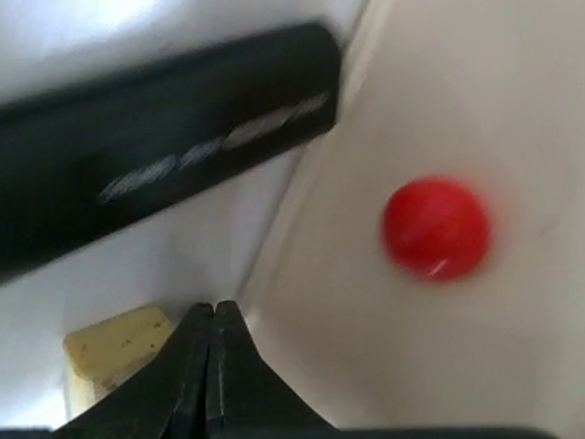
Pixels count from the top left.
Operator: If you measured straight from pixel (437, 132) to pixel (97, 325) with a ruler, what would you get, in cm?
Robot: 7.7 cm
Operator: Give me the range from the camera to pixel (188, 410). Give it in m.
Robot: 0.083 m
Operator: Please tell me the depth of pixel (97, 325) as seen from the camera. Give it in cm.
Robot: 12.8 cm
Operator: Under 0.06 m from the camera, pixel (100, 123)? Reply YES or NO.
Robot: NO
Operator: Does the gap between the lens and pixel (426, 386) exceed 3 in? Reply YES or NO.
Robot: YES
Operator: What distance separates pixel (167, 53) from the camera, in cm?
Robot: 10.6 cm
